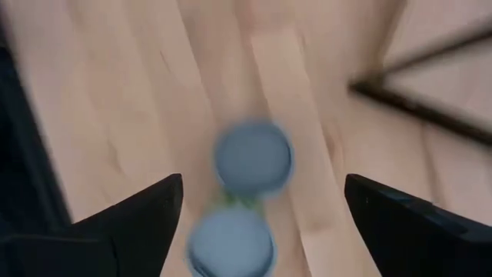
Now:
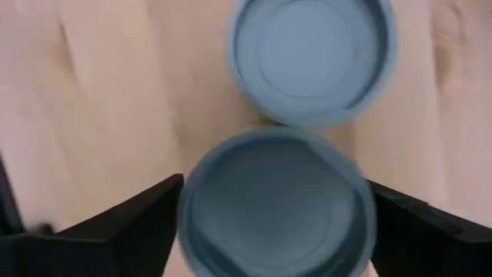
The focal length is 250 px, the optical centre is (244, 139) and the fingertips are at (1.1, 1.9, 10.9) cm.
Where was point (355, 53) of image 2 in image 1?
[273, 157]
